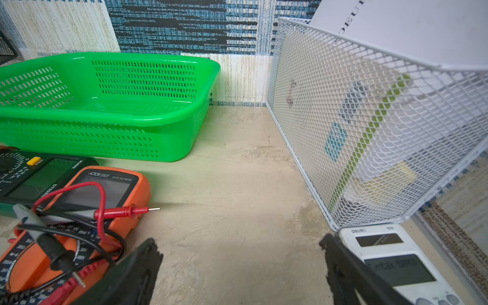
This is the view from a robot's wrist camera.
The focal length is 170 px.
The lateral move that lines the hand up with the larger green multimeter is 253 mm left.
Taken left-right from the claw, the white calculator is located 150 mm right.
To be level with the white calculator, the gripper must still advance 59 mm.
